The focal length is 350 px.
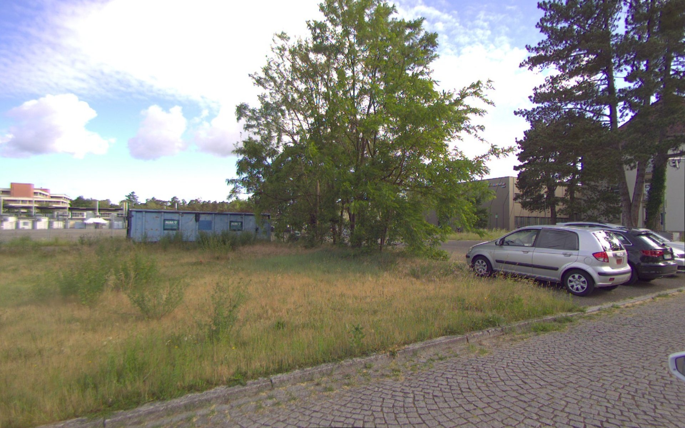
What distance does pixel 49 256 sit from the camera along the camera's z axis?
11781 millimetres

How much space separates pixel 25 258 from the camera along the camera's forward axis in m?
11.2

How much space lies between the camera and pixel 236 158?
47.7 ft

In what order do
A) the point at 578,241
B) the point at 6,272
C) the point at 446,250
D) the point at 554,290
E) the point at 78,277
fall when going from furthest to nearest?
the point at 446,250, the point at 6,272, the point at 578,241, the point at 554,290, the point at 78,277

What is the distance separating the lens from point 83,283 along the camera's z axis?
23.0ft

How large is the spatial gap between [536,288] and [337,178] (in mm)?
6026

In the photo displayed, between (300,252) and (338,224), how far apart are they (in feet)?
14.5

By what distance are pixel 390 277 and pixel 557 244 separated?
3.96 meters

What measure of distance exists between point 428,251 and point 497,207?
193 ft

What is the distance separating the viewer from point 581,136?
69.4ft

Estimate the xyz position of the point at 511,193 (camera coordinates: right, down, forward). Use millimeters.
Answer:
(29967, -4048, 63448)

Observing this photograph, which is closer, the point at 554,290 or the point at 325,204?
the point at 554,290

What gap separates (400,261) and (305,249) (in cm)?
348

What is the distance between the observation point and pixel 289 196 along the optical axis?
48.6 ft

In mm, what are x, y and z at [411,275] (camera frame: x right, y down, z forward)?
(1787, 1502, 9392)

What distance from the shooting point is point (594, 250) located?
25.1 ft

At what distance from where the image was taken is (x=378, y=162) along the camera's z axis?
36.2ft

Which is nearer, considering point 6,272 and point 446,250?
point 6,272

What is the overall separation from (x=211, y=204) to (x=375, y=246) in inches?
374

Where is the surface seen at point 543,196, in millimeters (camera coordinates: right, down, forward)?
(27126, -2590, 47925)

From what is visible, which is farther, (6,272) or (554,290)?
(6,272)

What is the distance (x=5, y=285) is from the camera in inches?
293

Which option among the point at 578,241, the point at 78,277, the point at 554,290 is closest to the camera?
the point at 78,277
